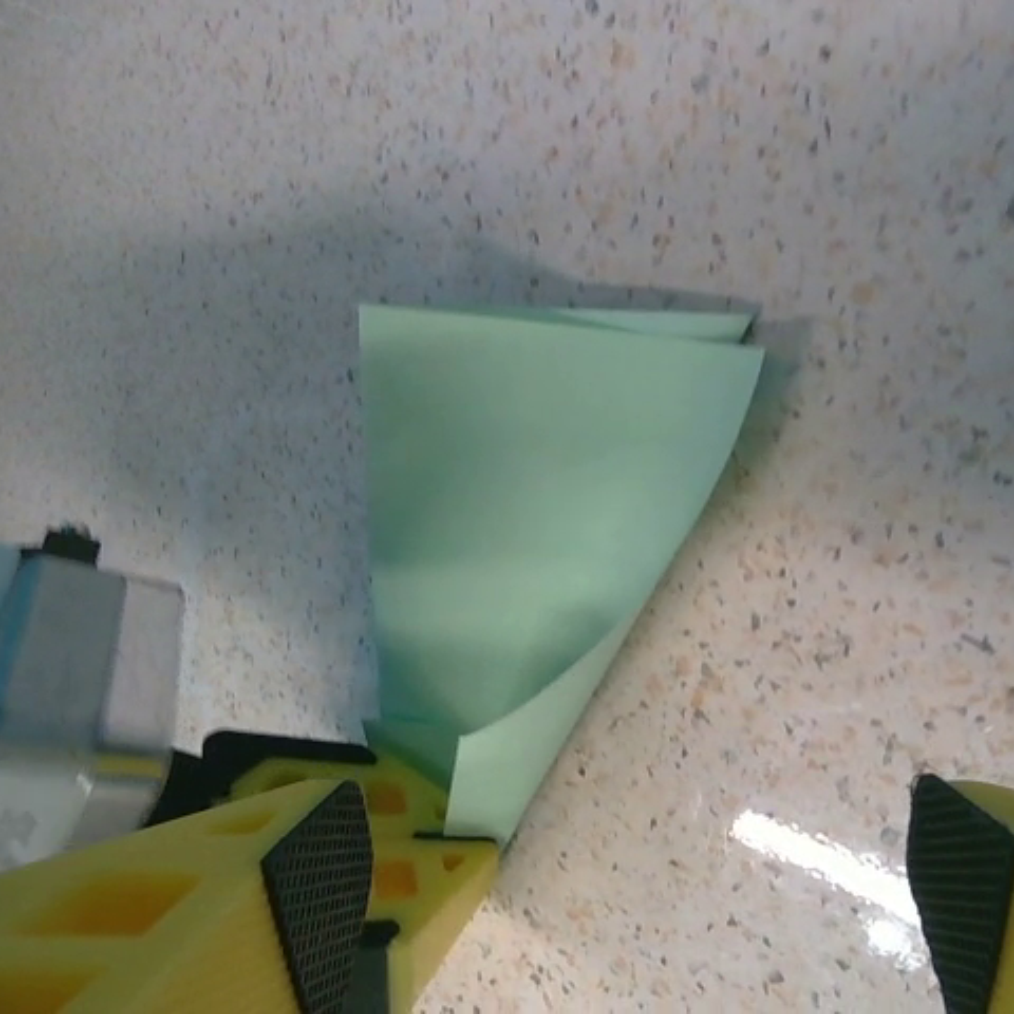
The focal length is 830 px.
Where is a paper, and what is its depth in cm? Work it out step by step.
Position in the image: (541, 508)
Edges: (552, 762), (562, 310)
Apparent size = √((562 - 552)² + (762 - 310)²) = 452 px
Actual size ≈ 10.4 cm
Depth = focal length × actual size / apparent size = 830 × 10.4 / 452 = 19.1 cm
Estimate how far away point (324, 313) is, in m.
0.260
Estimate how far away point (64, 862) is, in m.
0.071
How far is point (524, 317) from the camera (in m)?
0.188
